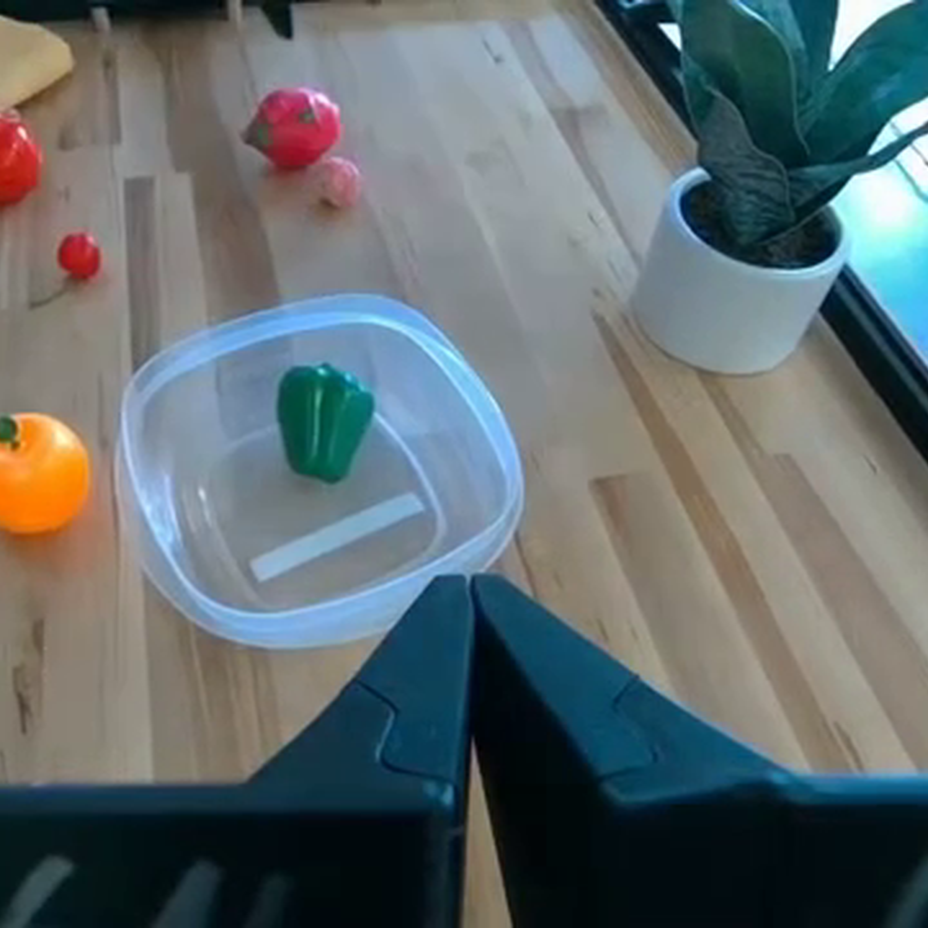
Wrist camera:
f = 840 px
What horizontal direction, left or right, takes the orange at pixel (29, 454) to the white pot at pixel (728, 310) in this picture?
right
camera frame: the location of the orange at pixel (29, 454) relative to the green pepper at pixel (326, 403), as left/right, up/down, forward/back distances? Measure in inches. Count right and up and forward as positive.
(-5.2, -1.0, -0.9)
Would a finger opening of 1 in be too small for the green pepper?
yes
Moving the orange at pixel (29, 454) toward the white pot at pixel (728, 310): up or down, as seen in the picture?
up
